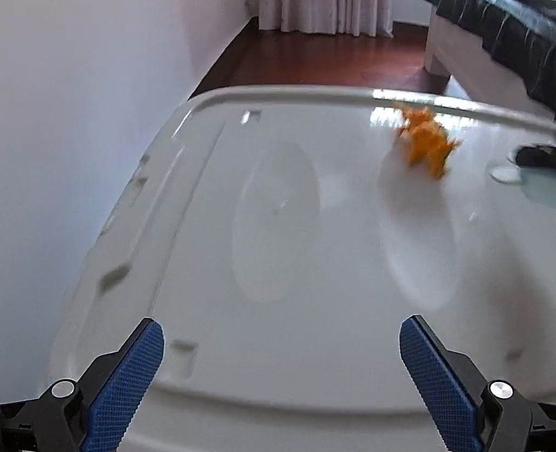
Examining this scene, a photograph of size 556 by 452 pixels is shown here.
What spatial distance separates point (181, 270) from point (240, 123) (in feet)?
0.659

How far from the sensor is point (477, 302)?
0.657 feet

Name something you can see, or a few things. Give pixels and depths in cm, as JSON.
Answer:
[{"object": "orange toy dinosaur", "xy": [427, 145], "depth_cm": 29.0}, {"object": "pale blue cup", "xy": [545, 193], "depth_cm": 27.4}, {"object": "white counter", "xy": [281, 424], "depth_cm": 15.9}]

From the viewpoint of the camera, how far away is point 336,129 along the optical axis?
0.348m

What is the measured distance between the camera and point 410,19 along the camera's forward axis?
1.723 m

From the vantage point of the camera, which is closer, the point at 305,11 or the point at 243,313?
the point at 243,313

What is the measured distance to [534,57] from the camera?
19.39 inches

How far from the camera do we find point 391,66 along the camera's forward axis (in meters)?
1.421

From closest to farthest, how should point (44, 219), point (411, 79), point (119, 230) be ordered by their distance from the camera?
1. point (119, 230)
2. point (44, 219)
3. point (411, 79)

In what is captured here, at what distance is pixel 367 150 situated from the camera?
32.1 centimetres

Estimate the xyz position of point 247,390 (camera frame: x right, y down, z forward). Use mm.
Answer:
(-18, 94, 171)

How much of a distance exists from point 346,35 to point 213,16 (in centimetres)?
98.4

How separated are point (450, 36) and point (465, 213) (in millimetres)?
1202

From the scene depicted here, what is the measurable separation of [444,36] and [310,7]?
882 mm

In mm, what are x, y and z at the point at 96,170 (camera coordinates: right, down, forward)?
(-370, -115, 596)

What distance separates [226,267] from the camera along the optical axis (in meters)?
0.234

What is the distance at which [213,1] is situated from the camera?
112.3 cm

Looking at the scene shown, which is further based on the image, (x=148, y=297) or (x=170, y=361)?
(x=148, y=297)
